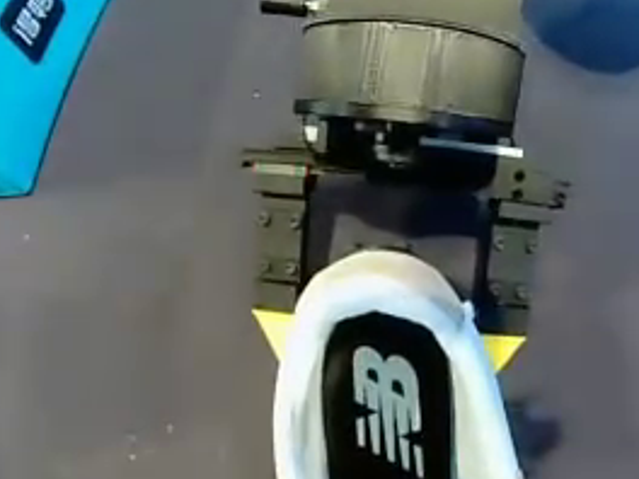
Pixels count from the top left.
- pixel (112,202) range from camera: 32.0 cm
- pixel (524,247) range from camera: 20.0 cm
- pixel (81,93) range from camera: 35.8 cm
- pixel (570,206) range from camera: 26.4 cm
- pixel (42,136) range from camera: 34.3 cm
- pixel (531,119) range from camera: 28.5 cm
